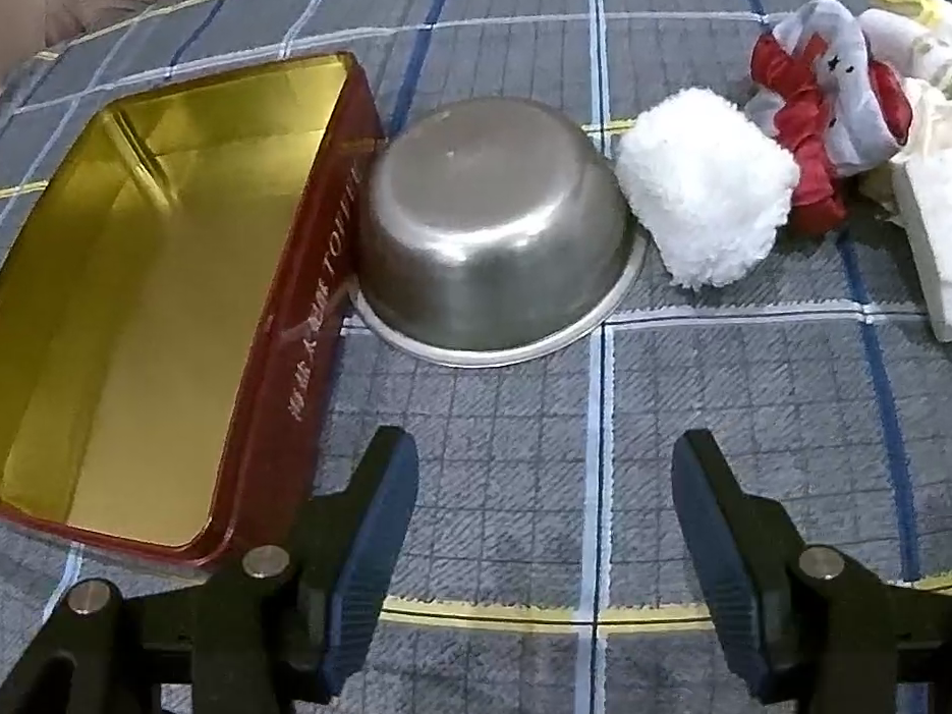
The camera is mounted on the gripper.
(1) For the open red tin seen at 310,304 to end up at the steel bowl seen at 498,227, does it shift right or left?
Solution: right
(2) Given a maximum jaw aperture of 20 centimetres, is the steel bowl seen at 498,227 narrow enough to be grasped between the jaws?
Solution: yes
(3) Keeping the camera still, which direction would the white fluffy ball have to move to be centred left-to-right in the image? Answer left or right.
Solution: left
